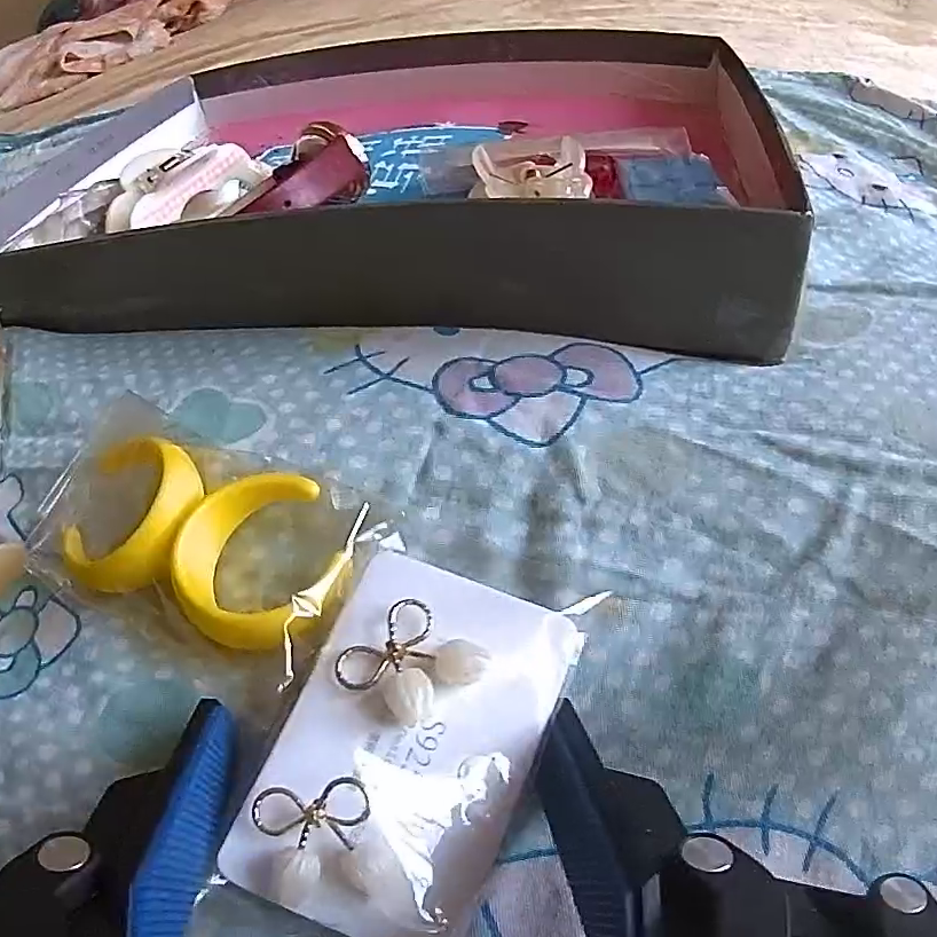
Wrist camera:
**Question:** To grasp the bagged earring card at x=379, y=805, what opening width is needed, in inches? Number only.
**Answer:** 1.5

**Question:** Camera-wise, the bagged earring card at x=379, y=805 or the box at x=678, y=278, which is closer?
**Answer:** bagged earring card

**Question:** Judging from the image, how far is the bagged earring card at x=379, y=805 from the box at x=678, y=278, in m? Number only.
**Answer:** 0.129

